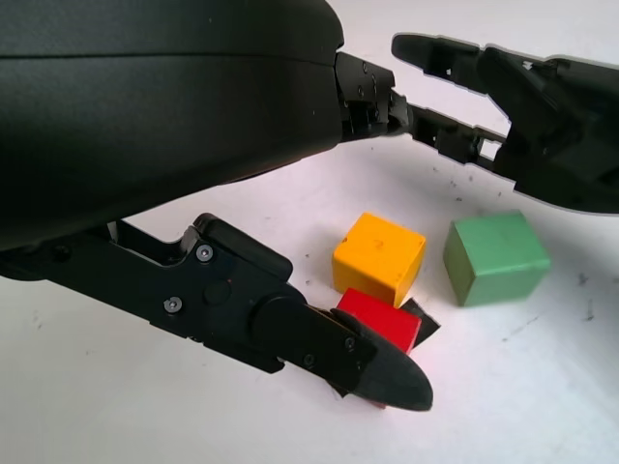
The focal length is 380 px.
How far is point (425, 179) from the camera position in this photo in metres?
0.319

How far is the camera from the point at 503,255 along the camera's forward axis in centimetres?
22.5

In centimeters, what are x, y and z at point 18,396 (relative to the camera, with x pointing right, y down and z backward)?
(-19.9, 11.6, -25.9)

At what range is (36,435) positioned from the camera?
24.7 centimetres

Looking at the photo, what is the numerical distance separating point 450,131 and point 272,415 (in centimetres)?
21.1

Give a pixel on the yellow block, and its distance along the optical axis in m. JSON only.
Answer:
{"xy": [379, 256], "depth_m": 0.229}

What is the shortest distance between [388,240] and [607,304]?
0.531 ft

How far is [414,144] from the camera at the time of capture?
0.336 metres

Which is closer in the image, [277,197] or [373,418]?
[373,418]

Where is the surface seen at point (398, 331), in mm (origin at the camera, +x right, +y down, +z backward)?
(53, 60, -221)

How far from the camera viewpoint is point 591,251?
27.4 centimetres

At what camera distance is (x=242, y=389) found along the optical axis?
0.831 feet

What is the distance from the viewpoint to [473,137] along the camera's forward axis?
0.742ft

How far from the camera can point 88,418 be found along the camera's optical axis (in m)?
0.250

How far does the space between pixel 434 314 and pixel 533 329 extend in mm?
65

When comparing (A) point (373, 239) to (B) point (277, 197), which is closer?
(A) point (373, 239)

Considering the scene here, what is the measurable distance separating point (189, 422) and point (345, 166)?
8.96 inches

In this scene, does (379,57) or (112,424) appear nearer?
(112,424)
